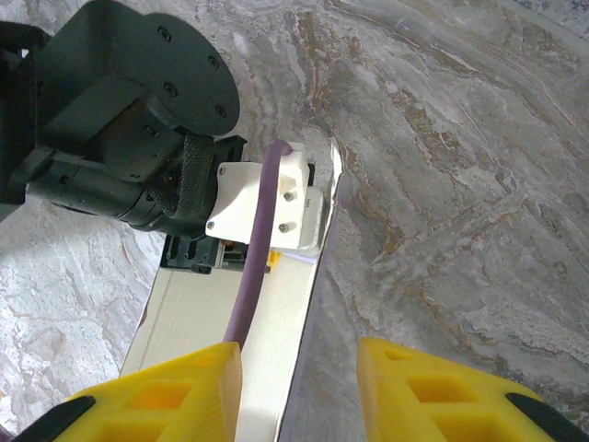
i need the depth for the spot at pixel (23, 125)
=> 15.4 centimetres.
how far away is the spot at pixel (336, 221) from the camera in this shot
=> 37.6 centimetres.
Q: distance between the spot at pixel (74, 86) and the spot at pixel (250, 35)?
=> 34.9 centimetres.
Please determine how far apart the spot at pixel (336, 221) and the spot at pixel (71, 232) are.
=> 27.3 centimetres.
Give me the range from the camera to the spot at pixel (74, 86).
=> 13.3 centimetres.
How much larger is the depth of the spot at pixel (250, 35) than that of the spot at pixel (166, 91)?
=> 28.9 centimetres.
Depth to the spot at pixel (71, 232), please.
=> 36.5 centimetres.
Please tell me the depth of the spot at pixel (432, 156) as seen from the camera.
=> 39.9 centimetres.
